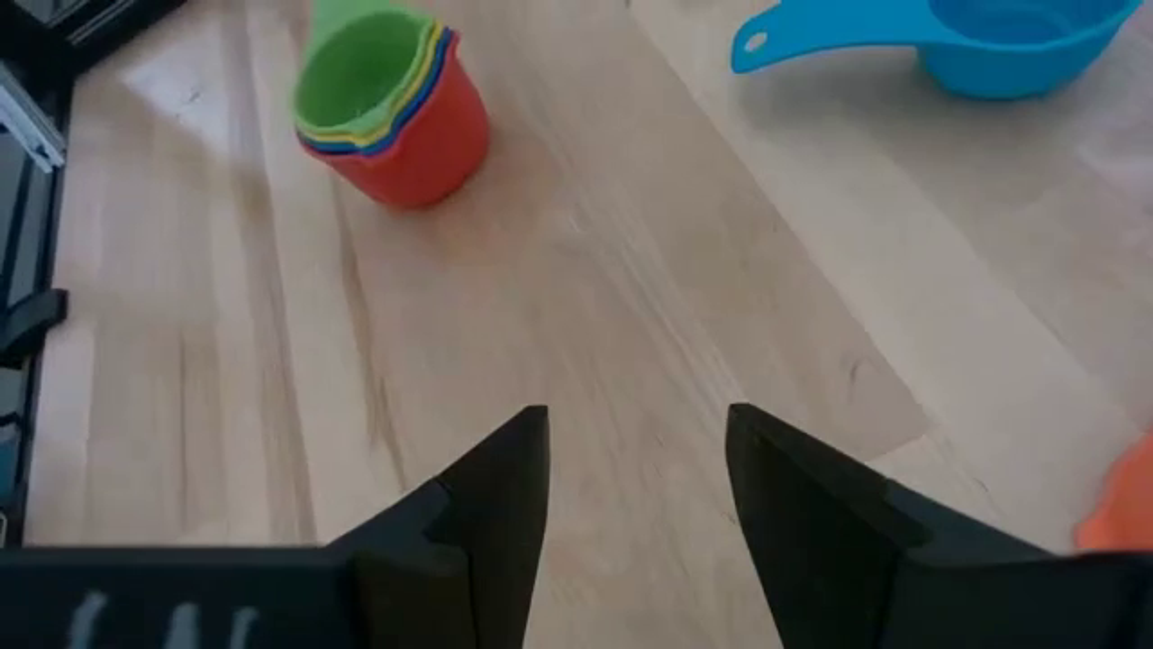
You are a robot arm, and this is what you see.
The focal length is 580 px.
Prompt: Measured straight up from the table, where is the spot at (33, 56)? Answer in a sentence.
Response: Its height is 3.0 cm.

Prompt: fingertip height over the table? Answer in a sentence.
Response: The drop is 10.5 cm.

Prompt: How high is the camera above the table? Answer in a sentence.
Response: It's 21.0 cm up.

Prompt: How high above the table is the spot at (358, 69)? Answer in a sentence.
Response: It's 5.0 cm up.

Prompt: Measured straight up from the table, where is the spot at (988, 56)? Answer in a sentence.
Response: It's 2.9 cm up.

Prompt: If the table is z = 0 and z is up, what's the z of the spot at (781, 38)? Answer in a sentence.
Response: Its height is 2.6 cm.

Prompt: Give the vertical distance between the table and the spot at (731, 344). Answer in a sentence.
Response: Its height is 0.0 cm.

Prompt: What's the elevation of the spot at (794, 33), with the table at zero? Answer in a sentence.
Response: It's 2.8 cm up.

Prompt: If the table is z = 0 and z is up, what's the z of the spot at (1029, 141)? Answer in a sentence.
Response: Its height is 0.0 cm.

